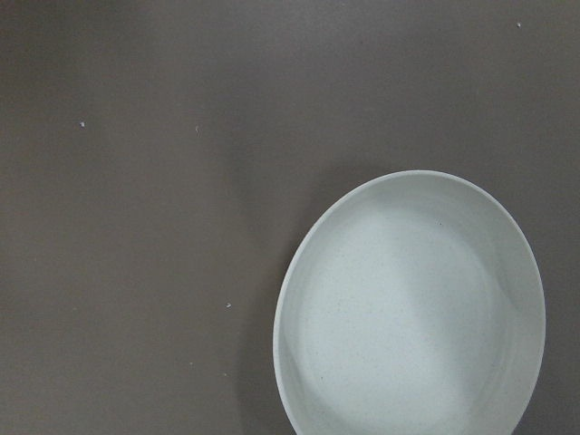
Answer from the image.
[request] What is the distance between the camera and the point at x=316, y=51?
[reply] I'd estimate 27.5 centimeters.
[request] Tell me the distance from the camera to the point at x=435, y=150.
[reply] Its depth is about 30.6 centimeters.
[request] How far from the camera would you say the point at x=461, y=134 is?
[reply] Maybe 31.4 centimeters.
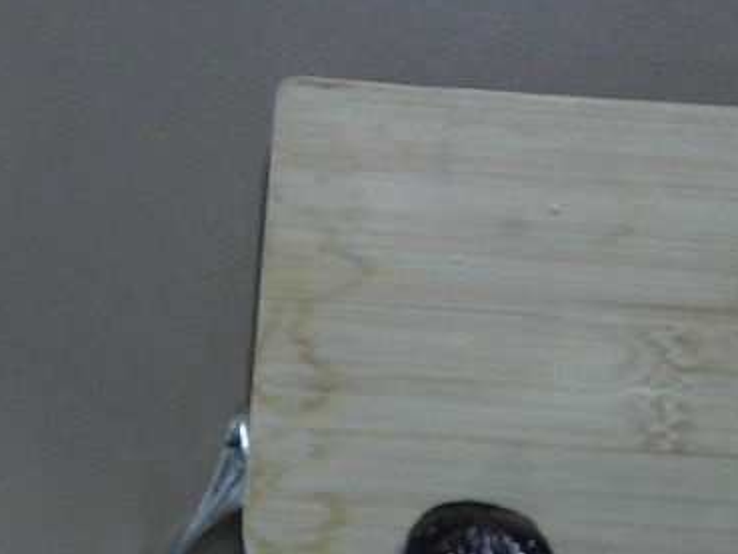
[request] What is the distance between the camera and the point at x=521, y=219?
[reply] I'd estimate 16.7 centimeters.
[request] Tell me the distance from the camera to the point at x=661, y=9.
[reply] Its depth is about 18.5 centimeters.
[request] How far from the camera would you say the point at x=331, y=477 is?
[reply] Maybe 16.5 centimeters.
